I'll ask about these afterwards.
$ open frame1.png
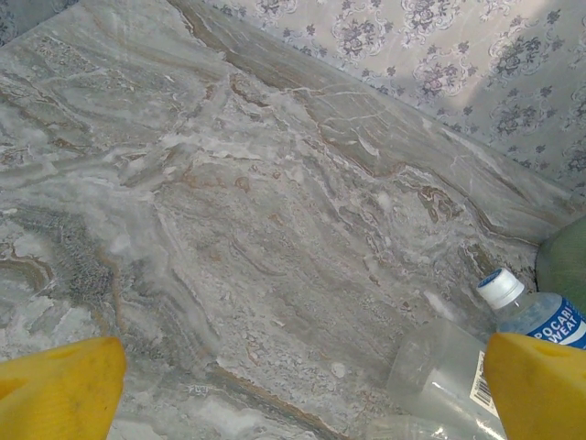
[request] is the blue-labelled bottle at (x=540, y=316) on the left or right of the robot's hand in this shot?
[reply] right
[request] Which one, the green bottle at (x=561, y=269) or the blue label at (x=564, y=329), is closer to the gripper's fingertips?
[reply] blue label
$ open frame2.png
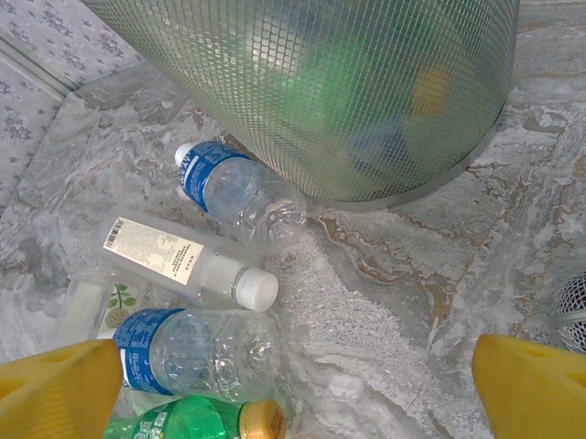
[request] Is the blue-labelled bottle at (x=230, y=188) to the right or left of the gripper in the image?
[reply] left
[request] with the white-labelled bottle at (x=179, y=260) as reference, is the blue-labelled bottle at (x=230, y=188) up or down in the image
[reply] up
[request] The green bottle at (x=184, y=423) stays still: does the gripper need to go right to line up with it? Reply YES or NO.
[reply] NO
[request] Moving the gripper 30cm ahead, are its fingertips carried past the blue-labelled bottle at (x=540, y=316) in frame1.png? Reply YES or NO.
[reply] YES
